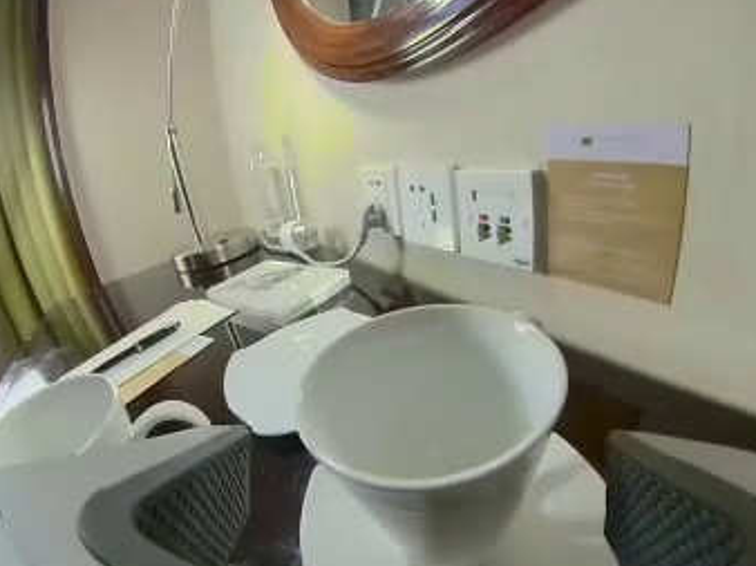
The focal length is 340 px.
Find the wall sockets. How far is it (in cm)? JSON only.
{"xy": [470, 215], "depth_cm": 31.6}
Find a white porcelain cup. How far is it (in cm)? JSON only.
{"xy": [428, 417], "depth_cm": 13.1}
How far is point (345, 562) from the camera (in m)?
0.119
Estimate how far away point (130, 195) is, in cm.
93.8
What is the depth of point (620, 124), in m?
0.193
